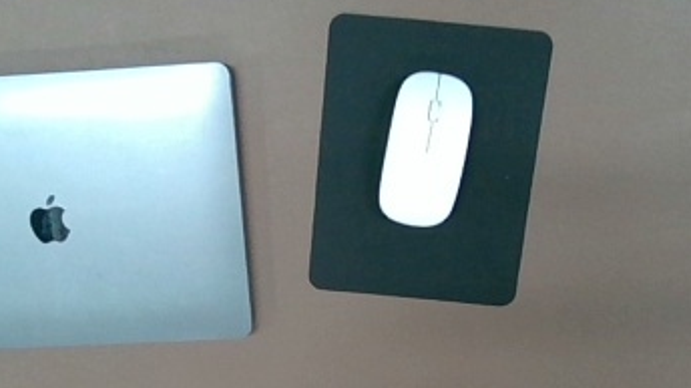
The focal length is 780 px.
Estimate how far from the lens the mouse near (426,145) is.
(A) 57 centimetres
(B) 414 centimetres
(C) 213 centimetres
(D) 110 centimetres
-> A
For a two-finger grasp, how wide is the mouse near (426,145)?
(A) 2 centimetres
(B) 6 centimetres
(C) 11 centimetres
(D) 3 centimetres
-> B
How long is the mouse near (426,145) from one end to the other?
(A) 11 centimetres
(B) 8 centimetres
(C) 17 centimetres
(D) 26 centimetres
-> A
